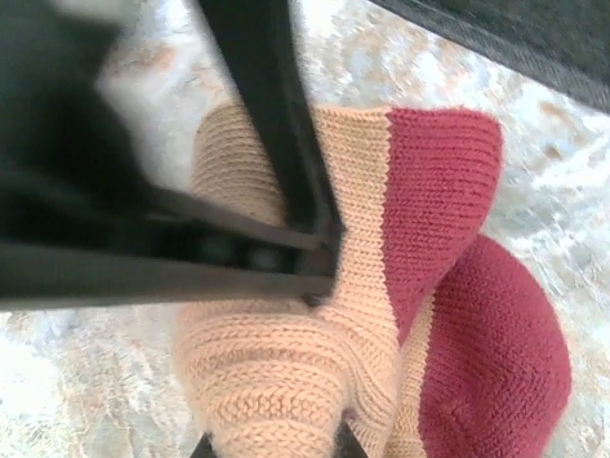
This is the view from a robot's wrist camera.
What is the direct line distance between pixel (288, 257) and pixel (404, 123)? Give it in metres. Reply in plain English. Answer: 0.046 metres
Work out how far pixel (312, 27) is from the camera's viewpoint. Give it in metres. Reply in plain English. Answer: Roughly 0.184 metres.
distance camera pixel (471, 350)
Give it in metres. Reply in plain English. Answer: 0.114 metres.
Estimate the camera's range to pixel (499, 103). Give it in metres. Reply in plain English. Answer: I'd say 0.172 metres.
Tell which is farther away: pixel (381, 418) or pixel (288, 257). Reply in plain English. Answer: I think pixel (381, 418).
